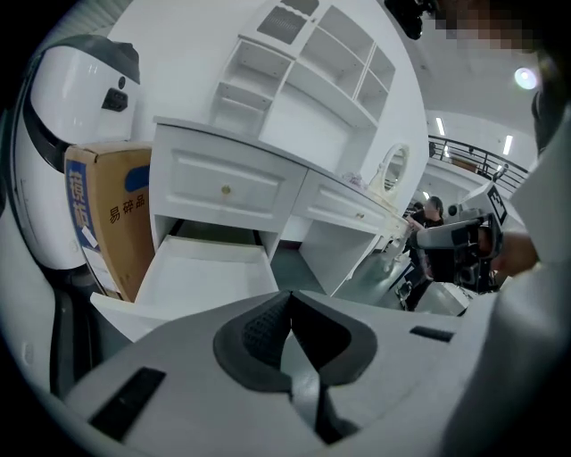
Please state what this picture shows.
The picture shows a wide-angle view from a gripper facing white furniture in a bright indoor space, with a cardboard box and a white machine to the left.
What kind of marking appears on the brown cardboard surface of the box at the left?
The brown surface bears printed characters in a dark colour.
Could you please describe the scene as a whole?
The scene is a bright indoor space viewed through a fisheye lens, with a dark-tipped gripper in the foreground. White furniture with drawers and shelves stands against a white wall, and a cardboard box rests beside it. On the right, a person in dark clothing and some equipment are visible beneath a railing and ceiling lights.
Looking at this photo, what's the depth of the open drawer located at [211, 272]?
~395 mm
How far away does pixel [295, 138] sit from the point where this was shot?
~821 mm
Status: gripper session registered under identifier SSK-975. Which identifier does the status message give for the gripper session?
The status message gives the identifier SSK-975.
